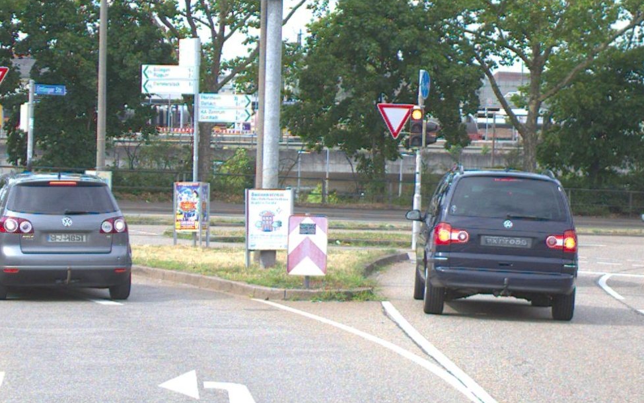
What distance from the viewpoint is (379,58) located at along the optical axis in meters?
73.0

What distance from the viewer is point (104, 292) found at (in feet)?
92.6

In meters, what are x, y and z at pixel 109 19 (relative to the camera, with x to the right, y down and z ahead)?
(-6.74, -5.72, 71.61)

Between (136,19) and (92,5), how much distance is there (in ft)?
4.65

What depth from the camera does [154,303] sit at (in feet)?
85.6

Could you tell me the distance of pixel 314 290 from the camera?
93.1 ft

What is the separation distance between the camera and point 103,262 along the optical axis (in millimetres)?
27160

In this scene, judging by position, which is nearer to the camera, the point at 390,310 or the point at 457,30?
the point at 390,310

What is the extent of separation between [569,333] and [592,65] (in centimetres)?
5555

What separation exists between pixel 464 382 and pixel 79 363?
323 cm

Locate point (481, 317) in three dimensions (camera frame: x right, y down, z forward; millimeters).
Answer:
(1828, 1316, 25974)

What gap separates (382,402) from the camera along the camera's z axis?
15.7m

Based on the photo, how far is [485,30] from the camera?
240 feet

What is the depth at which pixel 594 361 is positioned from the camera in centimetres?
1998

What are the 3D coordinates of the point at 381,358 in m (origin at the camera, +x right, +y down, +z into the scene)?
(0.51, 1.34, 19.37)

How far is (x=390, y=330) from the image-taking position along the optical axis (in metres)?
23.1

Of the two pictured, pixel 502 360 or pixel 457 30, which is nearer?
pixel 502 360

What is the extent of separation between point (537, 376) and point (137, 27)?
50.9m

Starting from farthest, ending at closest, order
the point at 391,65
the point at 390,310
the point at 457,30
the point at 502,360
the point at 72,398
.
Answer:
the point at 391,65 → the point at 457,30 → the point at 390,310 → the point at 502,360 → the point at 72,398

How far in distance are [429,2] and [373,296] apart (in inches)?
1779

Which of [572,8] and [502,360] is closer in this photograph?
[502,360]

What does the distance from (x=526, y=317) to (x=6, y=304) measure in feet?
19.6

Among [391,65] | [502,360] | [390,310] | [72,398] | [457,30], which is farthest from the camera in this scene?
[391,65]
